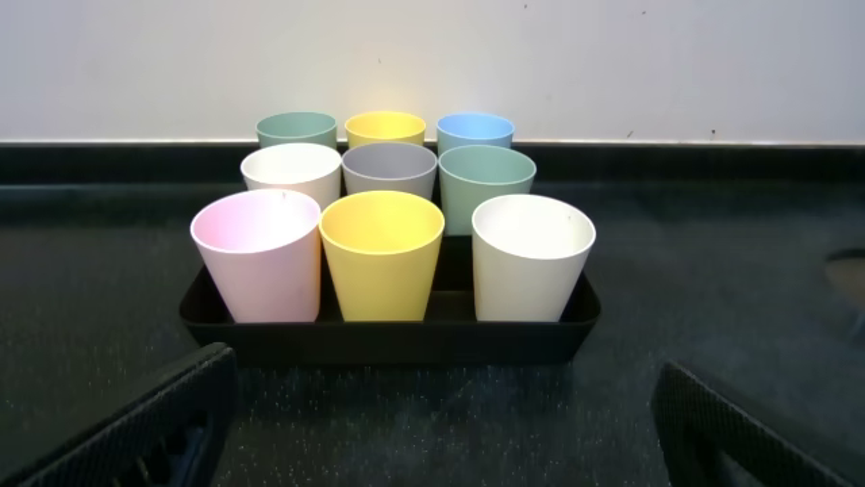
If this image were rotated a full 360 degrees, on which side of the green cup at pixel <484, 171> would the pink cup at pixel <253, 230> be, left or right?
left
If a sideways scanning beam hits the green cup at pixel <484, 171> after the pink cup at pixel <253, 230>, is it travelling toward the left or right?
right
